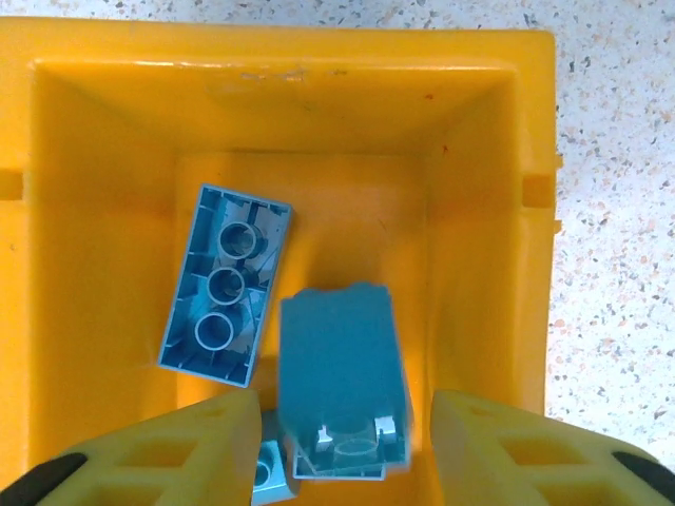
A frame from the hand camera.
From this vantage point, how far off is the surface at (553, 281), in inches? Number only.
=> 6.6
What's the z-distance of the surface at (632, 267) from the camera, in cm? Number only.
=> 16.8
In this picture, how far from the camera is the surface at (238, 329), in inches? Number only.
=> 5.5
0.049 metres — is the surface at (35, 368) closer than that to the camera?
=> no
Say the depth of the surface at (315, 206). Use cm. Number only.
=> 16.1
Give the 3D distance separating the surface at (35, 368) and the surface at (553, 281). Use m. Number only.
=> 0.172
